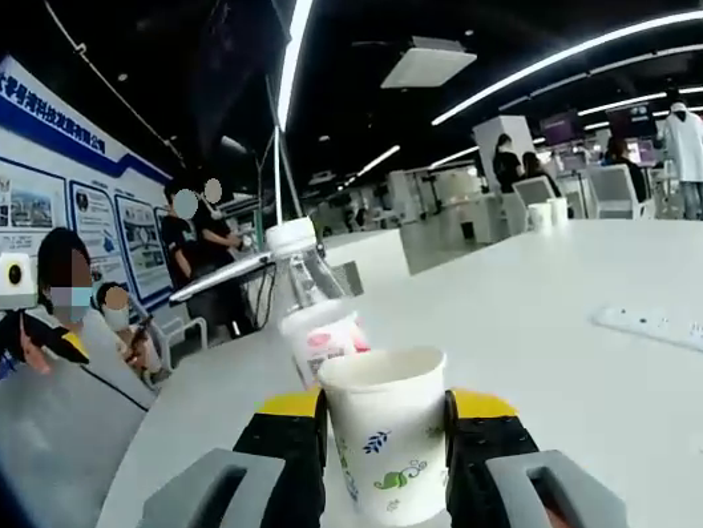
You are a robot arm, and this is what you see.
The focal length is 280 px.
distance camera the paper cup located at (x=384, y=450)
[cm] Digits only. 8.7
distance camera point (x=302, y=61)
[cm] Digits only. 244.6
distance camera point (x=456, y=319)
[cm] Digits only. 36.1
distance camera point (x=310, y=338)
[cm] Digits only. 16.5
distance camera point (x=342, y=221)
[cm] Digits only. 502.9
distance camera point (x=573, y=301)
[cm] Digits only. 28.0
